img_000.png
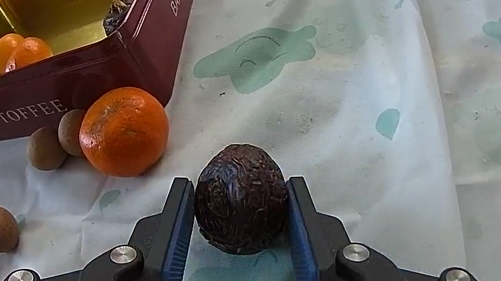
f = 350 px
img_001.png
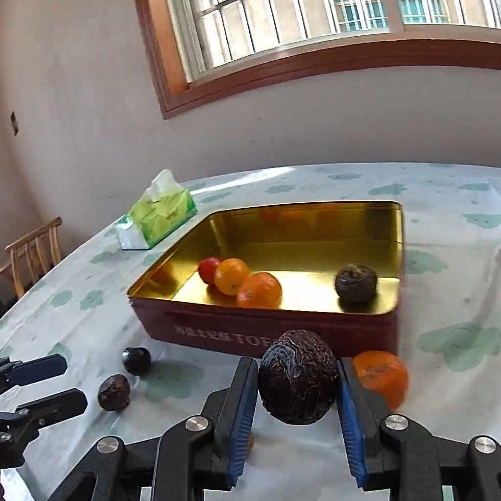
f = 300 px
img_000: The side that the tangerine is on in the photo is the left.
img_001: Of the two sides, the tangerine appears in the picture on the right.
